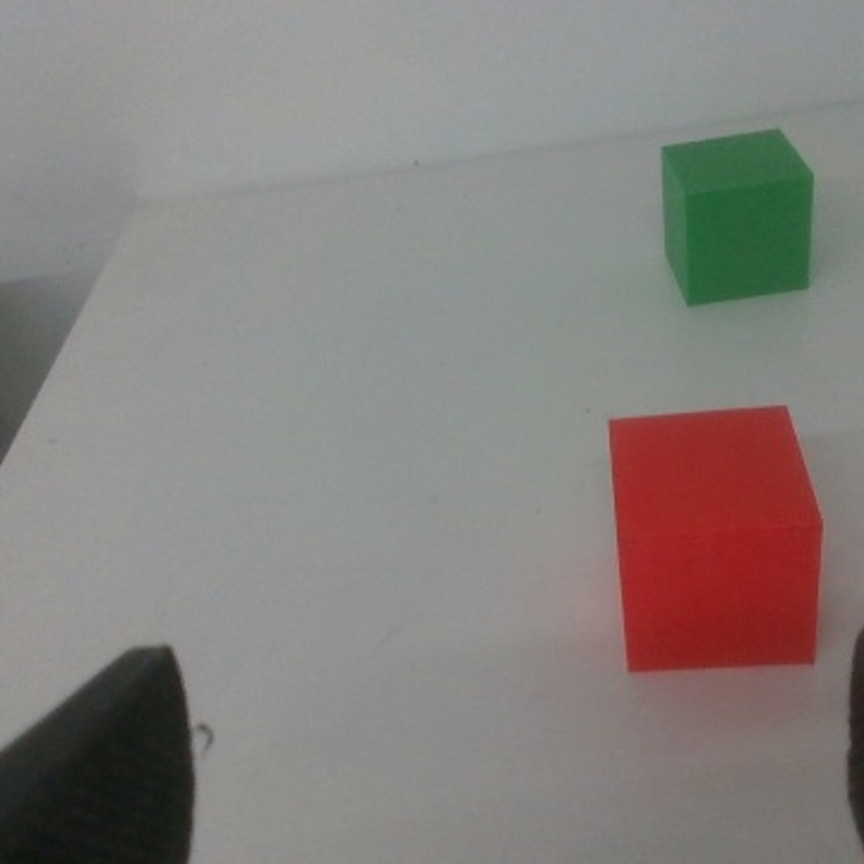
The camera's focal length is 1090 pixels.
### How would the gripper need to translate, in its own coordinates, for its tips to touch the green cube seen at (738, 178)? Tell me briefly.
9.2 cm right, 1.3 cm up and 33.3 cm forward.

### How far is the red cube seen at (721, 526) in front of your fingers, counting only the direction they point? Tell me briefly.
About 14.0 cm along the axis.

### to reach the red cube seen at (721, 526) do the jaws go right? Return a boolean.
True

